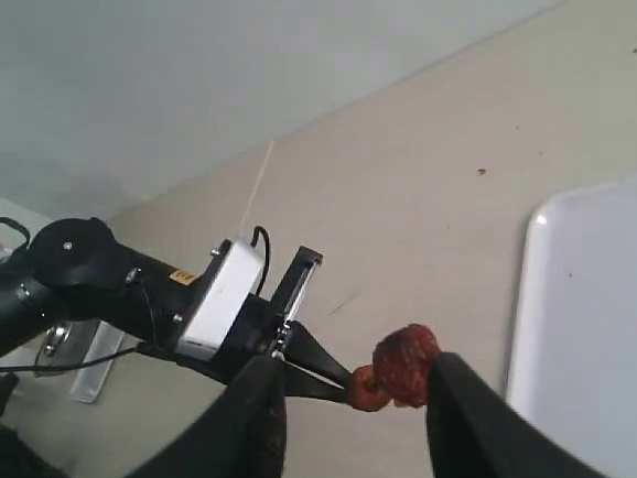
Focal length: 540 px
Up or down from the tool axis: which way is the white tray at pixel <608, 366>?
Down.
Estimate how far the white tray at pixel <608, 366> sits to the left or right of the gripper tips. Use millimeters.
189 mm to the right.
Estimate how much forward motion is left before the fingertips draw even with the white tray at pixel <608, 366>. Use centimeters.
23.9 cm.
